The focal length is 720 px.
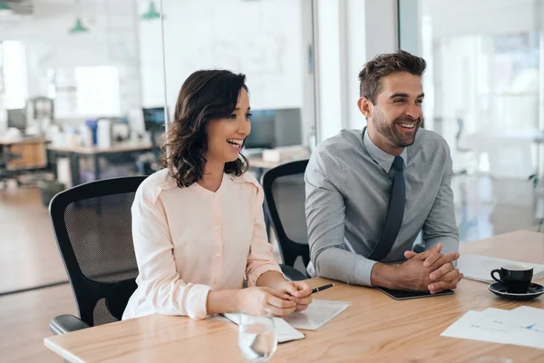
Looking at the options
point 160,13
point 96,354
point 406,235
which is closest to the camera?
point 96,354

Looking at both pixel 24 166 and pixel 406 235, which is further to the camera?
pixel 24 166

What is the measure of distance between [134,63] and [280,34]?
0.97 m

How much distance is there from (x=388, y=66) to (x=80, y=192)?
1097mm

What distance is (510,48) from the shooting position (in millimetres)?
3877

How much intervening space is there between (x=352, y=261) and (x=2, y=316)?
2.69 metres

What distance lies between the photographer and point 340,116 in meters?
3.99

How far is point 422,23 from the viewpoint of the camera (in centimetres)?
402

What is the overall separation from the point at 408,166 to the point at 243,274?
76cm

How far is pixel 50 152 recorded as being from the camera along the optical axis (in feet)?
13.9

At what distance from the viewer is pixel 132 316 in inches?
80.1

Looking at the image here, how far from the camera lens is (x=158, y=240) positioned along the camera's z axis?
1.90 metres

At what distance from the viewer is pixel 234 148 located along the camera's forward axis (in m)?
1.98

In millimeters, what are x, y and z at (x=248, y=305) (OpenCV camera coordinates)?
(-57, 304, 1757)

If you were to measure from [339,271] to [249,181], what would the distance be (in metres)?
0.38

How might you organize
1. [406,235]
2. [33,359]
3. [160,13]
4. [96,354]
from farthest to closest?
[160,13] > [33,359] > [406,235] > [96,354]

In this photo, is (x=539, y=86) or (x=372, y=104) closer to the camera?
(x=372, y=104)

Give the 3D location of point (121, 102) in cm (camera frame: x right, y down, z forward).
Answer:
(-89, -47, 427)

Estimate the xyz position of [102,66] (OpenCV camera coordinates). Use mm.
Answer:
(-996, -676, 4219)

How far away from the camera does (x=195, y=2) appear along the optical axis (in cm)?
427

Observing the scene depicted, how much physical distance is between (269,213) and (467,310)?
3.52 ft

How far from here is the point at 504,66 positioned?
154 inches

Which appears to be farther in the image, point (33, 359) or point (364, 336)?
point (33, 359)
